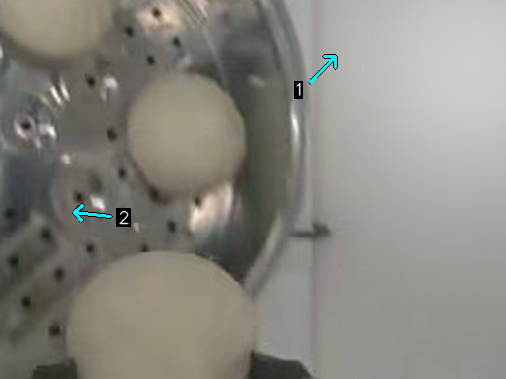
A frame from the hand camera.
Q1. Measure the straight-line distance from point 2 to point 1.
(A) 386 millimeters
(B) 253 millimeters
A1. (A) 386 millimeters

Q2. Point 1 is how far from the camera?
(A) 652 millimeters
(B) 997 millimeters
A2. (A) 652 millimeters

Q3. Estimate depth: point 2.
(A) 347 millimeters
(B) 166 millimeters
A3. (A) 347 millimeters

